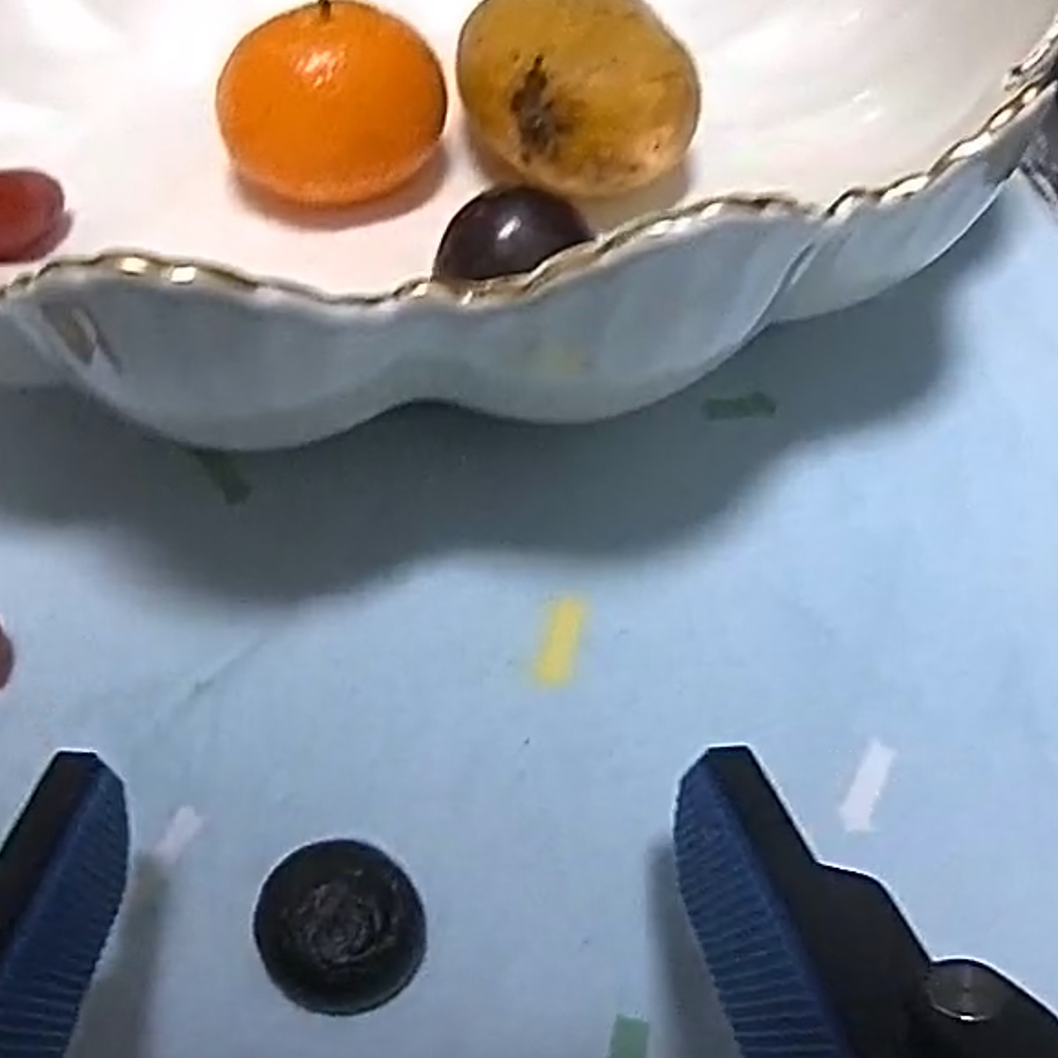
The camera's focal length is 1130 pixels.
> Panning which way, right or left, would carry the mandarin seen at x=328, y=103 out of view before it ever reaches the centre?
right
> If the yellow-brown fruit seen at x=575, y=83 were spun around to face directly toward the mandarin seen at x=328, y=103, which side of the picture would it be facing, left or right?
left
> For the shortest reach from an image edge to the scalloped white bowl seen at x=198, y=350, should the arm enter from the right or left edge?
left
